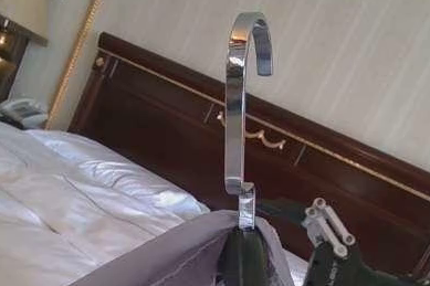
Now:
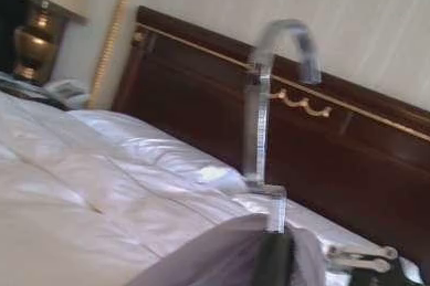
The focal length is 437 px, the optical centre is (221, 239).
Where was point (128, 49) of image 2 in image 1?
[89, 73]
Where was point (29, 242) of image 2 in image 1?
out of view
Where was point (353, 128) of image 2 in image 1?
[305, 161]
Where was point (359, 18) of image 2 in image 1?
[313, 59]
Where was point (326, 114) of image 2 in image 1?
[281, 146]
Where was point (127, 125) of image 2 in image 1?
[86, 147]
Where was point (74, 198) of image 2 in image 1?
[31, 217]
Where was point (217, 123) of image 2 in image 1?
[175, 149]
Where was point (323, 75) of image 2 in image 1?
[279, 109]
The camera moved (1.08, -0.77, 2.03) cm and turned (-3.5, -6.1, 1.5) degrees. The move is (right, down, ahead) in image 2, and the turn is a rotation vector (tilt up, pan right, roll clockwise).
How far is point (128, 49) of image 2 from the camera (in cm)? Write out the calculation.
Match in image 1: (89, 73)
Lens distortion: small
Corrected for the turn = (89, 73) rotated by (3.5, 6.1, -1.5) degrees = (131, 50)
Disparity in x = 131 - 128 = 3 px, too small to triangulate
Depth: about 234.1 cm
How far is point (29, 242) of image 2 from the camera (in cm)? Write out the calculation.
Match in image 1: out of view, so can't triangulate
Depth: about 74.2 cm
